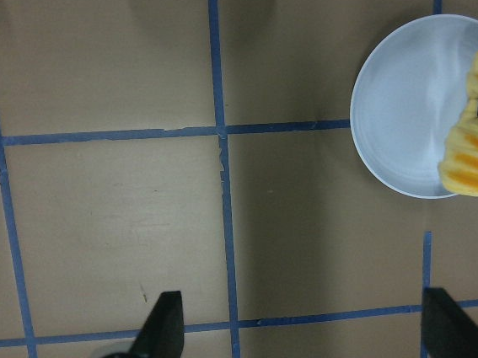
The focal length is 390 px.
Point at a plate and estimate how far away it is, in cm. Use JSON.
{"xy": [408, 97], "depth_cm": 44.2}
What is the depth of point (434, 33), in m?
0.422
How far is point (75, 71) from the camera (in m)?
0.412
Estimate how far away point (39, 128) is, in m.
0.419
